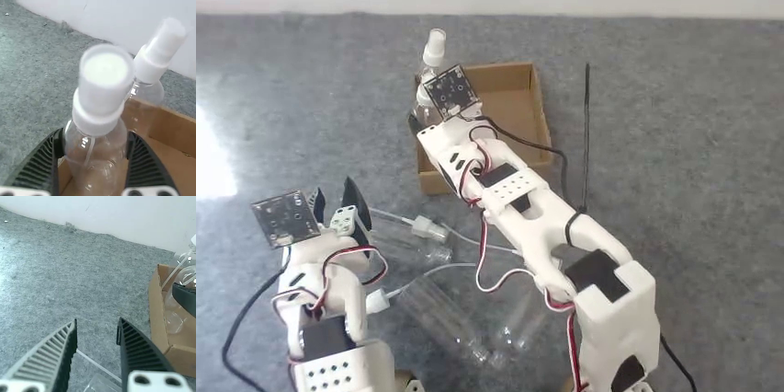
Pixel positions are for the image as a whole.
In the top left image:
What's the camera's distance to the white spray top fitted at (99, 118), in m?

Looks like 0.085 m.

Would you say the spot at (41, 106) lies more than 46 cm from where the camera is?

no

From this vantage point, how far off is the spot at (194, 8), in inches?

It's 11.3 in away.

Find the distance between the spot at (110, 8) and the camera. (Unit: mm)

375 mm.

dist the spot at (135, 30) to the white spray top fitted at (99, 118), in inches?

Just about 12.9 in.

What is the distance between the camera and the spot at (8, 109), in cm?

24.7 cm, roughly.

